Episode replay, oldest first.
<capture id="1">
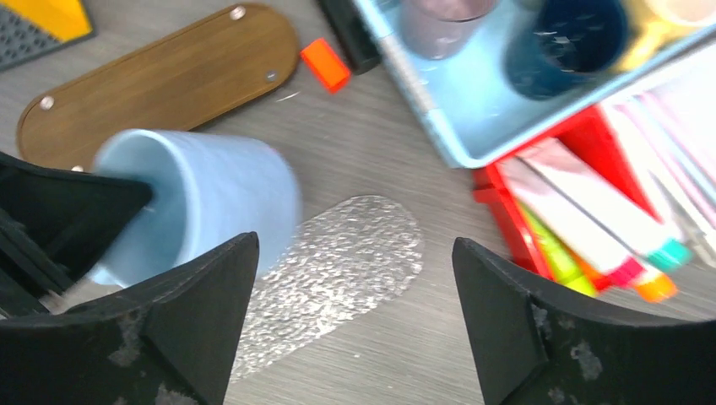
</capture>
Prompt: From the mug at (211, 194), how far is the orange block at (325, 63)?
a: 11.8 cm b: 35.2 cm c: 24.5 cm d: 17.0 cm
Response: c

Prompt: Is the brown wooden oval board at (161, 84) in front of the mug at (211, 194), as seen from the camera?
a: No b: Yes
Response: a

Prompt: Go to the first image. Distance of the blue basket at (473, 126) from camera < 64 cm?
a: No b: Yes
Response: b

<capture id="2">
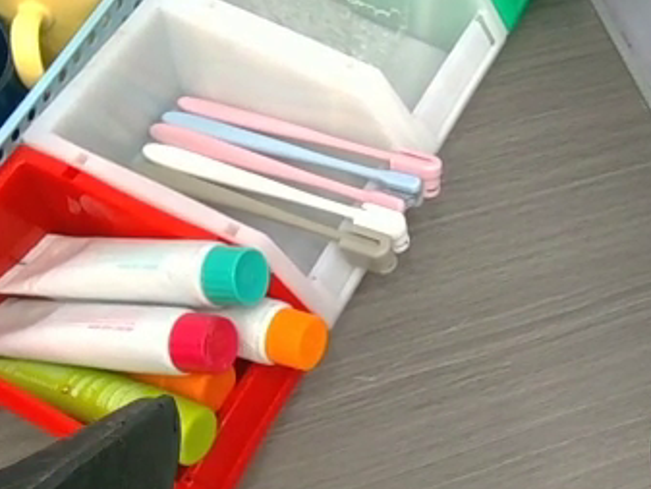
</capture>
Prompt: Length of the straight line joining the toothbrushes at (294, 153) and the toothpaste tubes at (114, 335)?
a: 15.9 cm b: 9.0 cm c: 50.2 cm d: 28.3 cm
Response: a

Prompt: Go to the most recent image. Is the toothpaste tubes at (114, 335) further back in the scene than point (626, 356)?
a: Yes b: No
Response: b

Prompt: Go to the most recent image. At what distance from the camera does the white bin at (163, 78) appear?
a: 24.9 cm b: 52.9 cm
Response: b

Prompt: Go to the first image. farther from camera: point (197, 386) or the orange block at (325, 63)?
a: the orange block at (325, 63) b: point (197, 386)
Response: a

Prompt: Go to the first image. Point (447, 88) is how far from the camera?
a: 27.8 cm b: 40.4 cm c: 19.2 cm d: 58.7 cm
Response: b

